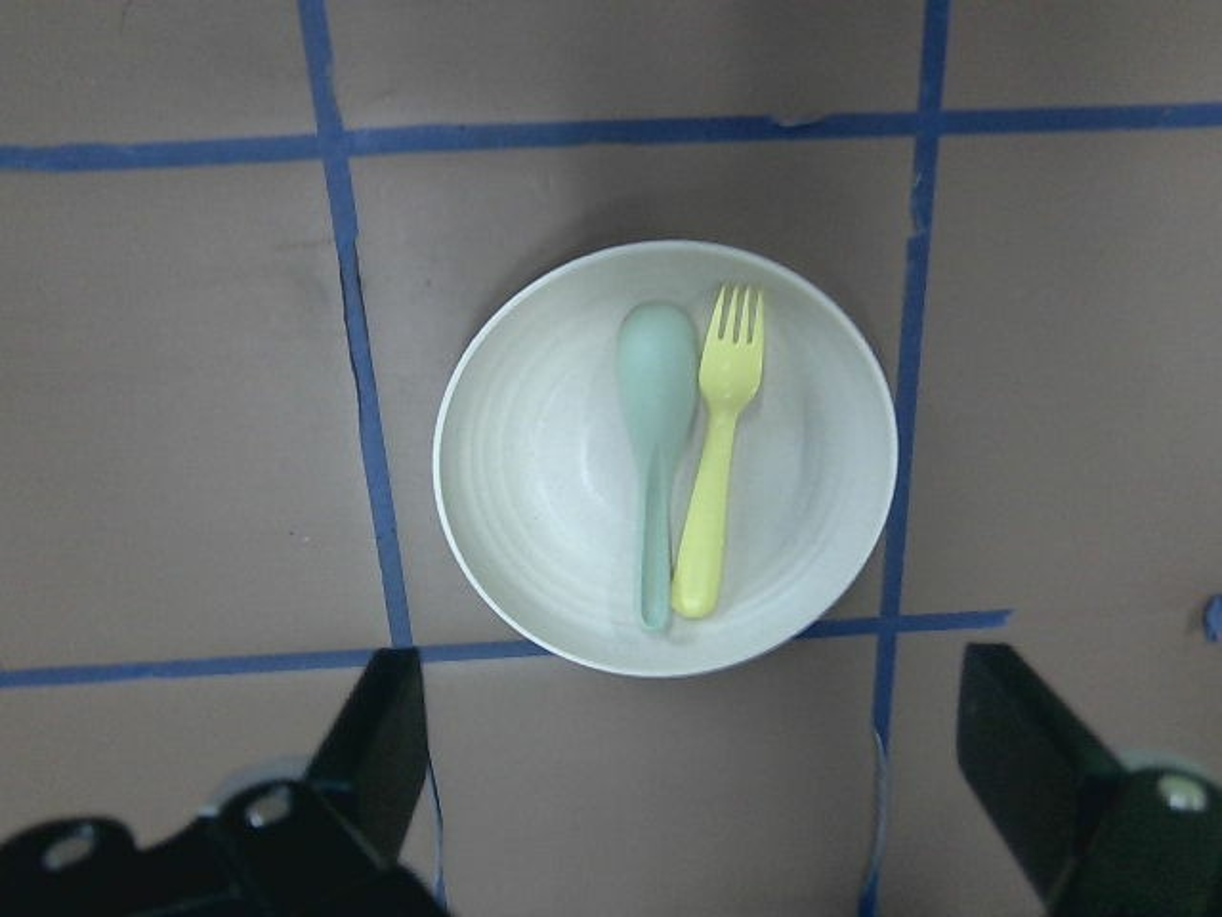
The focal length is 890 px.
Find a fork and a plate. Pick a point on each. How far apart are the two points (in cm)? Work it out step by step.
Fork: at (732, 362), depth ≈ 37.7 cm
Plate: at (531, 457), depth ≈ 40.8 cm
Offset across the image ≈ 9.7 cm
Depth offset = 40.8 - 37.7 = 3.1 cm
Straight-line distance = √(offset across the image² + depth offset²) = √(9.7² + 3.1²) = 10.2 cm
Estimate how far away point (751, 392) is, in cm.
38.2
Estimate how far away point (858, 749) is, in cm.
47.8
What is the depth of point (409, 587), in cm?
42.7
